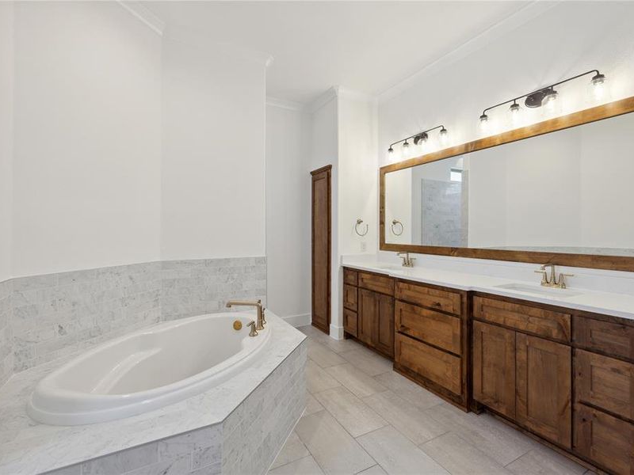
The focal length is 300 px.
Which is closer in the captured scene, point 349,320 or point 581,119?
point 581,119

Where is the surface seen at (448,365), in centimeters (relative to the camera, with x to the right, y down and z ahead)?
(97, 94, 219)

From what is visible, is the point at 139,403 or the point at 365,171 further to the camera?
the point at 365,171

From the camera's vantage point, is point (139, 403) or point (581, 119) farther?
point (581, 119)

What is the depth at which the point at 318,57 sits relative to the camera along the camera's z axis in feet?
9.47

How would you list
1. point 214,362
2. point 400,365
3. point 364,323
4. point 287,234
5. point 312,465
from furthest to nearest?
point 287,234, point 364,323, point 400,365, point 214,362, point 312,465

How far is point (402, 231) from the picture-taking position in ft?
11.0

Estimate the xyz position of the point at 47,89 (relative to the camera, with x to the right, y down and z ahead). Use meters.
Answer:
(-1.52, -0.84, 1.77)

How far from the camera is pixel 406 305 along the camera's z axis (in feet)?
8.41

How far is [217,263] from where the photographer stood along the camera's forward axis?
2676 millimetres

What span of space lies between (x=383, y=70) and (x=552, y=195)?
6.58 feet

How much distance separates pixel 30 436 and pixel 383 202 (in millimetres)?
3299

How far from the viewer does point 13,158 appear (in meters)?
1.62

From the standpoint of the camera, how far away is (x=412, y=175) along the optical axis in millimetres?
3229

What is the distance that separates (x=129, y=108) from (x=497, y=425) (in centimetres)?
331

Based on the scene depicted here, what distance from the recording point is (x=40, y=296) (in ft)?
5.70

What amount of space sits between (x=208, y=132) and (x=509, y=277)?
272 centimetres

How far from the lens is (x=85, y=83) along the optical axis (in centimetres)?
195

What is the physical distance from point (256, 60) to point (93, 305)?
2.41 meters

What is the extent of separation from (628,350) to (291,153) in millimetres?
3591

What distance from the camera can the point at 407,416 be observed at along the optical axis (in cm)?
203

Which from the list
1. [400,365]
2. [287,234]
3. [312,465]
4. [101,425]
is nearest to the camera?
[101,425]

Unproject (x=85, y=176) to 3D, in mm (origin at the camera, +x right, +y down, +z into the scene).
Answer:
(-1443, -384, 1940)
